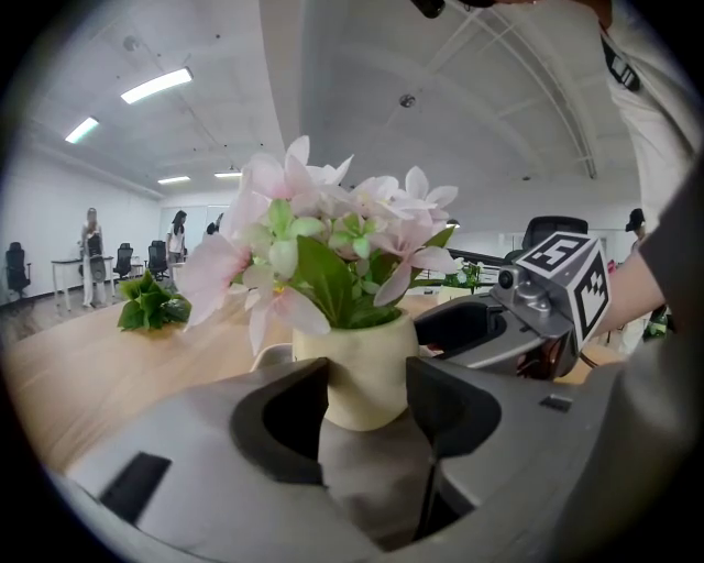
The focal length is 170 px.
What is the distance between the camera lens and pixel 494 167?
2.756m

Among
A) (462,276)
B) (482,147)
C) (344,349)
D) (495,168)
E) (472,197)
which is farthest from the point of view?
(472,197)

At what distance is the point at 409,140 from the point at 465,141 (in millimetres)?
1117

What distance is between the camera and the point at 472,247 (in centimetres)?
533.5

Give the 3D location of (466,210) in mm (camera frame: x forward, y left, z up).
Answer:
(4962, -3697, 2367)

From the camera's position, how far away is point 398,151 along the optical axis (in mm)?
3095

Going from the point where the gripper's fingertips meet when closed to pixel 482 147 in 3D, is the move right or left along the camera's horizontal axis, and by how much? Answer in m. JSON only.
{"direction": "right", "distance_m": 2.432}

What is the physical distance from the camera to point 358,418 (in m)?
0.091

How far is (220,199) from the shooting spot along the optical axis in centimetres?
367.9

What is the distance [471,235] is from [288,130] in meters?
6.310

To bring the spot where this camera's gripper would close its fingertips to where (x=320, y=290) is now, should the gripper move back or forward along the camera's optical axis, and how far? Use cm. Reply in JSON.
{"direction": "back", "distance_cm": 2.0}

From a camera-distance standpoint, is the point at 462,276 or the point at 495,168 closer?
the point at 462,276

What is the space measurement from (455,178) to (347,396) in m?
5.121

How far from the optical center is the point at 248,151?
10.073 ft

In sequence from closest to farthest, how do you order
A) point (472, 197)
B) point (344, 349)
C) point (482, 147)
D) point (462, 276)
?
1. point (344, 349)
2. point (462, 276)
3. point (482, 147)
4. point (472, 197)

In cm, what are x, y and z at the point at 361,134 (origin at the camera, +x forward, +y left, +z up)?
(270.4, -1.7, 288.1)

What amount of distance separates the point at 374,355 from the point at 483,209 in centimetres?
656.4

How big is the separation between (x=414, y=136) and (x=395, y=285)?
3868mm

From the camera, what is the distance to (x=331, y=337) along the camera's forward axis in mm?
91

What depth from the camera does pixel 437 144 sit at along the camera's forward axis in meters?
2.657

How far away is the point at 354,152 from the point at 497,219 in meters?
5.347

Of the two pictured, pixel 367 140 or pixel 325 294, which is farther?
pixel 367 140

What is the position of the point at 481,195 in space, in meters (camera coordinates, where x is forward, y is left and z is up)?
(3.993, -3.591, 2.486)

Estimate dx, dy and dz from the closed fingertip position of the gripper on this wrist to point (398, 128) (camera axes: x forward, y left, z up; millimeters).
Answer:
(2309, -703, 2860)

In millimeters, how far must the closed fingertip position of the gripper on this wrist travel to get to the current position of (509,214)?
6992

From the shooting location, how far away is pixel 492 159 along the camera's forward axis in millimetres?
2561

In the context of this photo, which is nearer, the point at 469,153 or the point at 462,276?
the point at 462,276
